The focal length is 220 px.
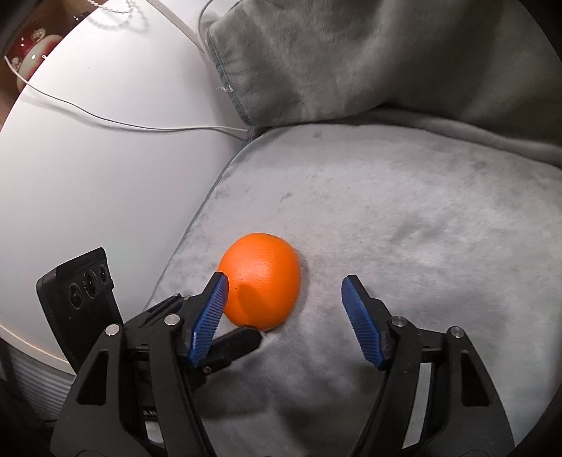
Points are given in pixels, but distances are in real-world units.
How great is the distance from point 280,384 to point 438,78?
0.278m

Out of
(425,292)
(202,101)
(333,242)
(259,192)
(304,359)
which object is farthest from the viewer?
(202,101)

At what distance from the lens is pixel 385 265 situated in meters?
0.137

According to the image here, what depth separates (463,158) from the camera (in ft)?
0.424

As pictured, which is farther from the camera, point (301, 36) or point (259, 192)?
point (259, 192)

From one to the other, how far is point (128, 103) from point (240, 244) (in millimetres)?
259

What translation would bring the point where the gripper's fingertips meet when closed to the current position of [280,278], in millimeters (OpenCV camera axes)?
(-2, 1, 12)

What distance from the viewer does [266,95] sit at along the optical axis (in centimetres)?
24.7

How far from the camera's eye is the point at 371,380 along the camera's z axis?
101 mm

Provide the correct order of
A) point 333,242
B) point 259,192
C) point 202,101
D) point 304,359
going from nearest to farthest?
1. point 304,359
2. point 333,242
3. point 259,192
4. point 202,101

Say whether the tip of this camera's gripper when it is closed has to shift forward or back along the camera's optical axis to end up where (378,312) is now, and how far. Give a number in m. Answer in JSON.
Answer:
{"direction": "back", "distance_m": 0.052}

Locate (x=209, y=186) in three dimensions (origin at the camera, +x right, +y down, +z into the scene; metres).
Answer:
(-0.119, -0.058, 0.335)

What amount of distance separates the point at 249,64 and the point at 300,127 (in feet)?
0.365

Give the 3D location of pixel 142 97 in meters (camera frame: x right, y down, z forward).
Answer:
(-0.196, -0.173, 0.218)

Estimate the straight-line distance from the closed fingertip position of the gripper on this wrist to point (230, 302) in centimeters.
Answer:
4.3

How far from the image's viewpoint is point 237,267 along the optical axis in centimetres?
14.3

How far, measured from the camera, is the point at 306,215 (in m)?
0.198

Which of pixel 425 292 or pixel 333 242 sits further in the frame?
pixel 333 242

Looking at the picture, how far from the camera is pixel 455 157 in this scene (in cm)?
13.4

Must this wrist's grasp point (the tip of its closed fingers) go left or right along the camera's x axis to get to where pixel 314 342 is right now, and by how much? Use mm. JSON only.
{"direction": "right", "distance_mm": 22}

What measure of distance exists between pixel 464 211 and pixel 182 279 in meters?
0.312

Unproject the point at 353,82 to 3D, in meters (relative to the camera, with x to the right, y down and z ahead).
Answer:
(0.066, -0.130, 0.163)

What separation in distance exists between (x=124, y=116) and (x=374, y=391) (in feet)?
1.274

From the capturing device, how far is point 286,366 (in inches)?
5.34

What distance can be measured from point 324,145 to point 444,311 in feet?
0.667

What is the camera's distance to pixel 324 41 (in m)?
0.144
